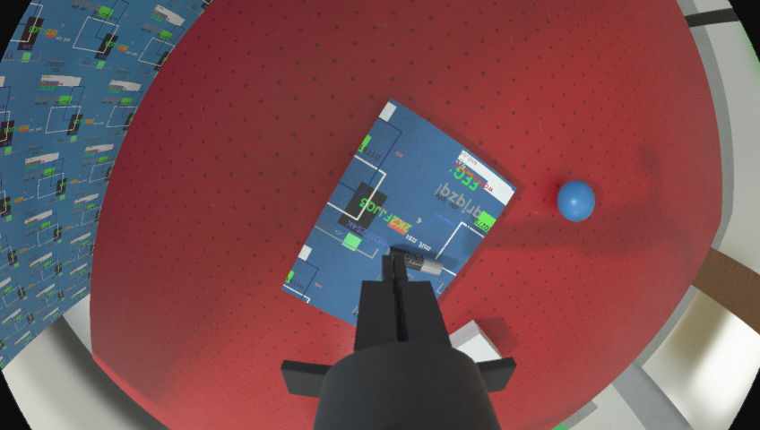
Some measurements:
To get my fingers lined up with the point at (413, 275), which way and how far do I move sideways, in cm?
2.3 centimeters right or so.
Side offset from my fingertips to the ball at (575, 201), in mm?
178 millimeters right, approximately.
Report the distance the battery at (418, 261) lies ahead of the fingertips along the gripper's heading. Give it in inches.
That'd be 1.5 inches.
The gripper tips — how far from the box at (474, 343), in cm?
The box at (474, 343) is 16.0 centimeters away.
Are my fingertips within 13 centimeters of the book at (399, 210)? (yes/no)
Yes
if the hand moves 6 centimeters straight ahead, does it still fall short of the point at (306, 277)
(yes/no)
No
